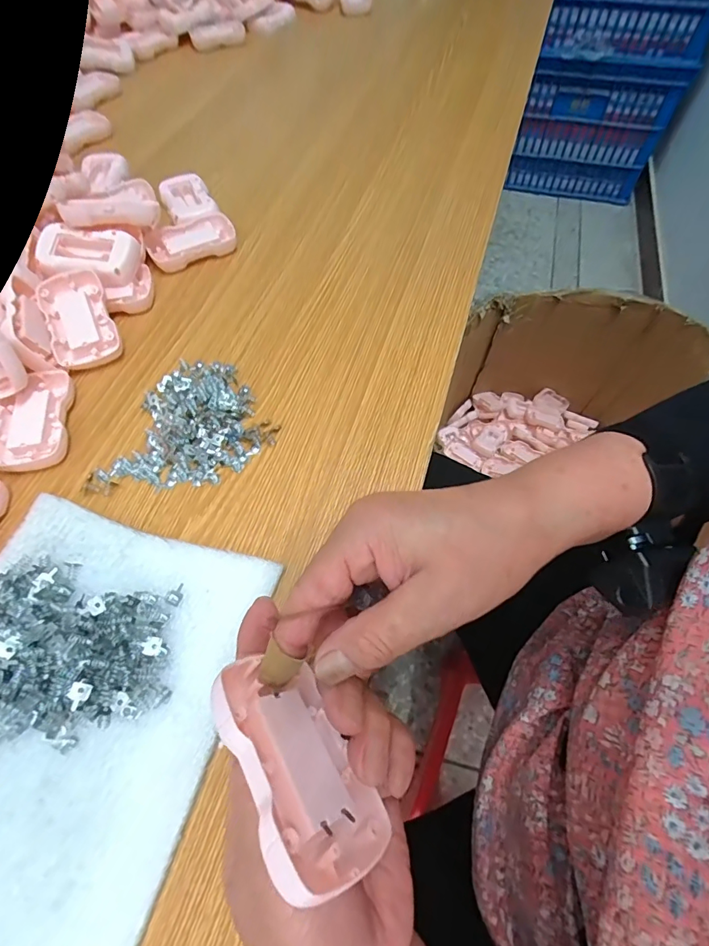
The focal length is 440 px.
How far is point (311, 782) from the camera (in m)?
0.176
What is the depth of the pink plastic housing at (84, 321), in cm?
39.1
